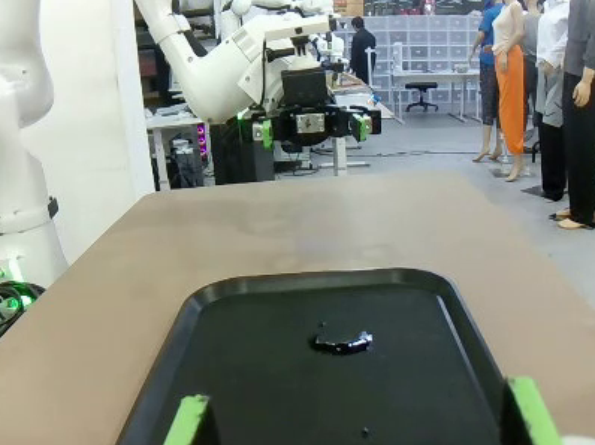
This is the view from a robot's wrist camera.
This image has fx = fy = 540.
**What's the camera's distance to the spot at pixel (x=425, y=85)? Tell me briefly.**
5.550 m or so.

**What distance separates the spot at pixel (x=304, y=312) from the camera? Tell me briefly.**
I'd say 0.482 m.

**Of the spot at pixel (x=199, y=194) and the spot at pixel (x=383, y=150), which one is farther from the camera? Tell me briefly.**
The spot at pixel (x=383, y=150) is deeper.

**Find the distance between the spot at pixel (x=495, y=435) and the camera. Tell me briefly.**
Maybe 0.300 m.

